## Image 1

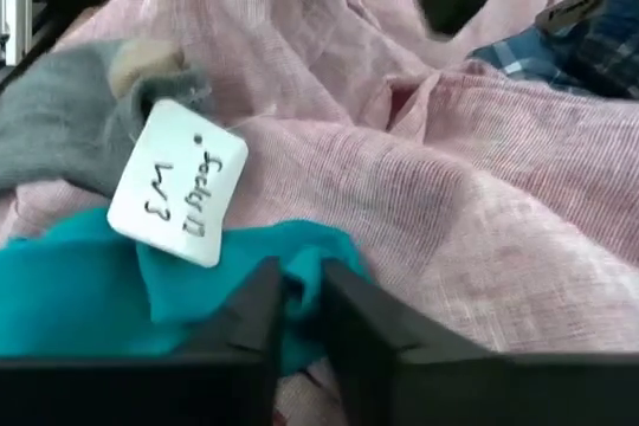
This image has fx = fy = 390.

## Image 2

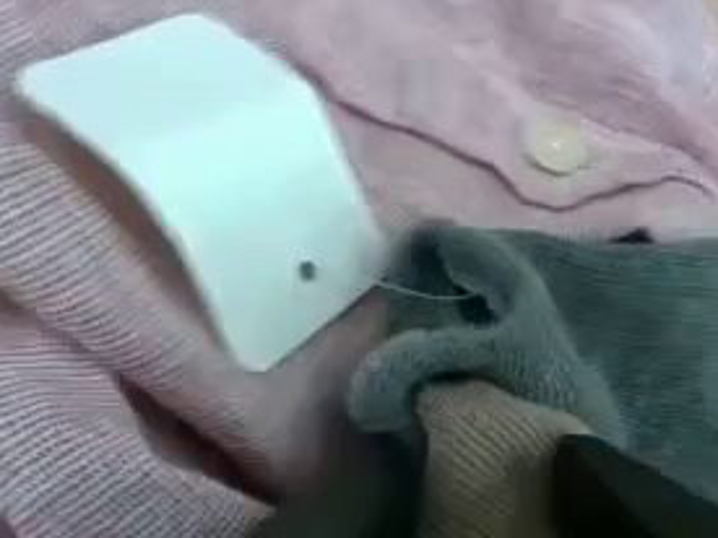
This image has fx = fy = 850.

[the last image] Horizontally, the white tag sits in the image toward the left.
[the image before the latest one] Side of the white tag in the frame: left.
